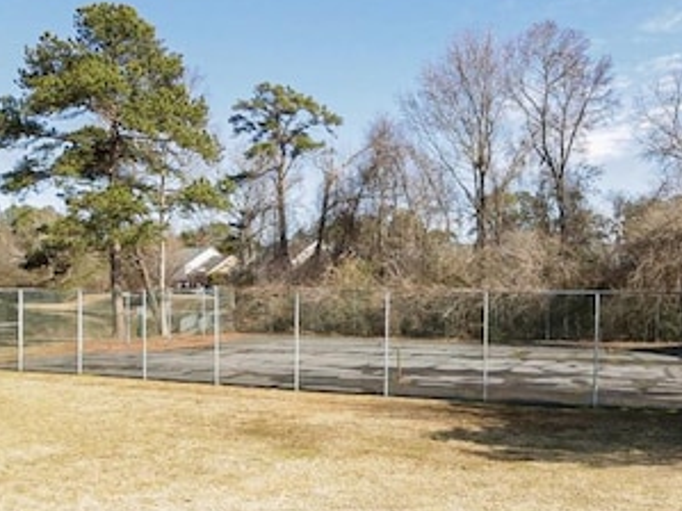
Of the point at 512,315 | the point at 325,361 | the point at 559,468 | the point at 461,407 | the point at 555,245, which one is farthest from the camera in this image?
the point at 555,245

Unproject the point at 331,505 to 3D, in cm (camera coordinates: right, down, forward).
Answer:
(-6, 248, 672)

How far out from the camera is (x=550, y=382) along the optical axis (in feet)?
50.8

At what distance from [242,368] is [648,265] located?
1621 cm

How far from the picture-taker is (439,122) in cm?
3668

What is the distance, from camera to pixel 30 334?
70.7ft

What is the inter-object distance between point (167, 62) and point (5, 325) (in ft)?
39.5

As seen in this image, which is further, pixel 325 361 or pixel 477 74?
pixel 477 74

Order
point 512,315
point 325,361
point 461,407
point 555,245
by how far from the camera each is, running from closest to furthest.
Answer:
point 461,407 → point 325,361 → point 512,315 → point 555,245

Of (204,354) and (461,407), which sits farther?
(204,354)

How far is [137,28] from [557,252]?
19.6 m

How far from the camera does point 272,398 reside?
1402 centimetres

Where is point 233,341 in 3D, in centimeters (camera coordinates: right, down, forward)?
(-408, 341, 2757)

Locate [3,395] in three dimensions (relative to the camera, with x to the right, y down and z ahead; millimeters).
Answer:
(-6755, 2874, 14780)

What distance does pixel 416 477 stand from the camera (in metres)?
7.73

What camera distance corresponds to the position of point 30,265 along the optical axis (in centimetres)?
3093

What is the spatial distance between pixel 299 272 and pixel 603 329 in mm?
20020

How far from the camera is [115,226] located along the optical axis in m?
26.1

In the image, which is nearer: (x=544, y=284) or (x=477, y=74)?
(x=544, y=284)

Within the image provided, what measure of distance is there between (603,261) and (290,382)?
58.8ft

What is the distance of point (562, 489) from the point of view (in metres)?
7.02

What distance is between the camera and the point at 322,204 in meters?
40.4

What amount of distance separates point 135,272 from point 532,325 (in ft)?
68.3
